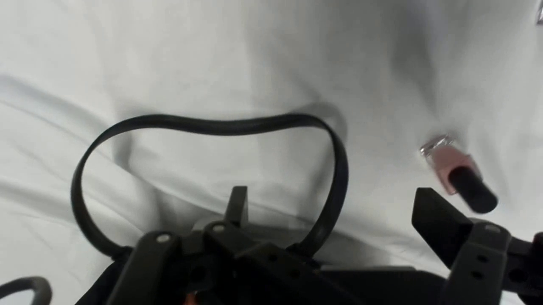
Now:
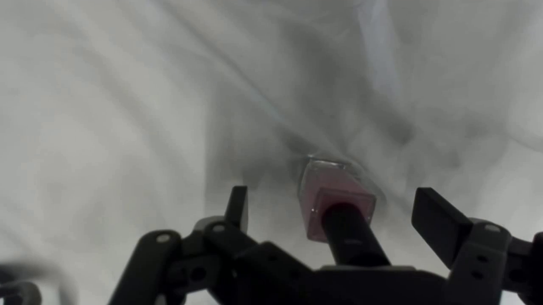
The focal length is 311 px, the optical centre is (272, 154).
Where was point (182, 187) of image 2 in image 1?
[443, 31]
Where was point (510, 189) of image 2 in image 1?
out of view
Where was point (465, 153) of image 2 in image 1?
out of view
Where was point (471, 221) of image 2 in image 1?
on the gripper
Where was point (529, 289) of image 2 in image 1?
on the gripper
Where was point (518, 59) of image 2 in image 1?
out of view
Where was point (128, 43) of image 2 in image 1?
out of view
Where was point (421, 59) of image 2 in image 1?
out of view
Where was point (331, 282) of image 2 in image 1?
on the gripper
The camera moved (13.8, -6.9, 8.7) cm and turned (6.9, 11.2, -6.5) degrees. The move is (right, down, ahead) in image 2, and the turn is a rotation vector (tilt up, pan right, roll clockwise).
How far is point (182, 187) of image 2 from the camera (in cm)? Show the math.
Match in image 1: (443, 31)
Lens distortion: small
Corrected for the turn = (443, 31) rotated by (-6.9, -11.2, 6.5) degrees = (376, 95)
Disparity in x = 376 - 182 = 194 px
Pixels from centre = 376 - 272 = 104 px
Depth = (focal length * move right - pixels from centre * move ahead) / disparity = (311 * 13.8 - 104 * 8.7) / 194 = (4291.8 - 904.8) / 194 = 3387 / 194 = 17.5 cm
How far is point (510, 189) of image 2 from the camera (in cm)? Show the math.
Match in image 1: out of view, so can't triangulate
Estimated depth ≈ 18.1 cm
